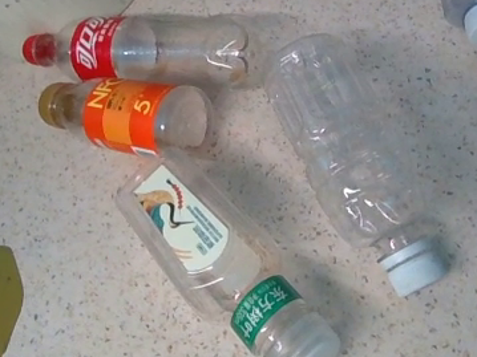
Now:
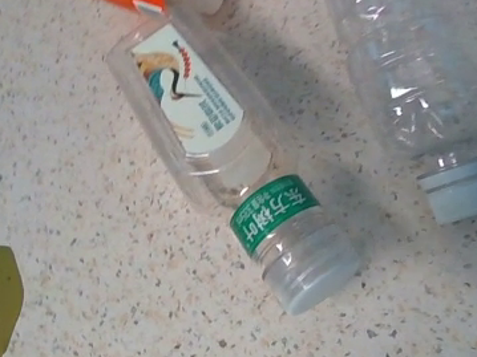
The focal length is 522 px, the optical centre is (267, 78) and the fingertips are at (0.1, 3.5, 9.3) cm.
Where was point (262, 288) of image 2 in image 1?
out of view
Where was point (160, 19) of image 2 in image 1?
[155, 160]
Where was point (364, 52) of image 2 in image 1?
[316, 166]
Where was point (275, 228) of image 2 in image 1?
[266, 323]
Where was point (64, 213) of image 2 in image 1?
[94, 339]
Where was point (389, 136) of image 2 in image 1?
[353, 229]
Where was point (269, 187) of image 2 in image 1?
[256, 289]
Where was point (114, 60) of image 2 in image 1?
[122, 201]
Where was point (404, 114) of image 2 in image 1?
[359, 210]
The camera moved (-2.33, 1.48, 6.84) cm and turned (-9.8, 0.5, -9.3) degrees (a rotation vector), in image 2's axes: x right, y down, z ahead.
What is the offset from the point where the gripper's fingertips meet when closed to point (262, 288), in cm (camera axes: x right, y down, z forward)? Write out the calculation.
In image 1: out of view, so can't triangulate
Depth by eye ≈ 25.5 cm
Right of the camera = (x − centre x) × depth / focal length = (262 − 267) × 25.5 / 522 = -0.2 cm
Down from the camera = (y − centre y) × depth / focal length = (288 − 78) × 25.5 / 522 = 10.3 cm
Offset = (right, down, depth) − fingertips = (-0.2, 10.3, 25.5) − (0.1, 3.5, 9.3) = (-0.3, 6.8, 16.2) cm
Would closing now pinch that exact spot? no
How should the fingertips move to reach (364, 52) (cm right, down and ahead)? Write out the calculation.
In image 1: (316, 166)
Lens distortion: small
Without the rotation = (316, 166) rotated by (9.8, -0.5, 9.3) degrees = (303, 83)
Disparity in x = 303 − 364 = -61 px
Pixels from centre = 303 − 267 = 36 px
Depth = (focal length × move right − pixels from centre × move ahead) / disparity = (522 × (-2.33) − 36 × 6.84) / (-61) = (-1216.26 − 246.24) / (-61) = -1462.5 / (-61) = 24.0 cm
Right of the camera = (x − centre x) × depth / focal length = (364 − 267) × 24.0 / 522 = 4.5 cm
Down from the camera = (y − centre y) × depth / focal length = (52 − 78) × 24.0 / 522 = -1.2 cm
Offset = (right, down, depth) − fingertips = (4.5, -1.2, 24.0) − (0.1, 3.5, 9.3) = (4.4, -4.7, 14.7) cm
Would closing now pinch that exact spot? no
